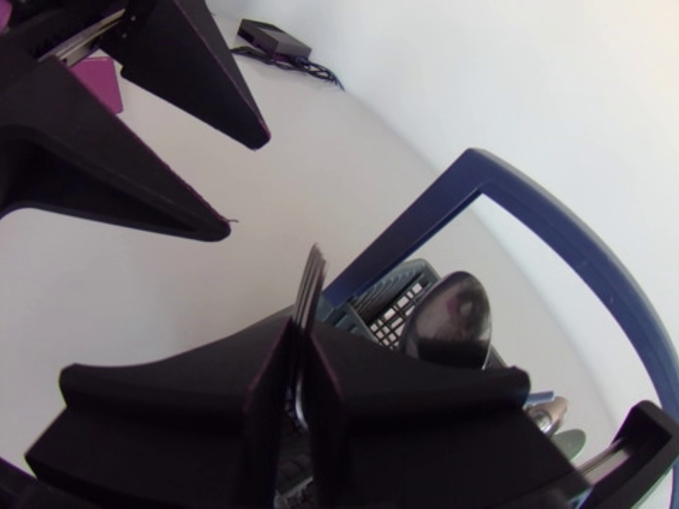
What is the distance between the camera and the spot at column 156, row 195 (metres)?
0.072 metres.
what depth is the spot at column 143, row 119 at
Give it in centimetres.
34.0 centimetres.
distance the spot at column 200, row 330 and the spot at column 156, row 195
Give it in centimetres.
17.5 centimetres.
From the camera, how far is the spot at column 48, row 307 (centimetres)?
16.2 centimetres.
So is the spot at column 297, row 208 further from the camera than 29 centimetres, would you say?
Yep.
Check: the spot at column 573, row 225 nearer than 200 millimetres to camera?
Yep.
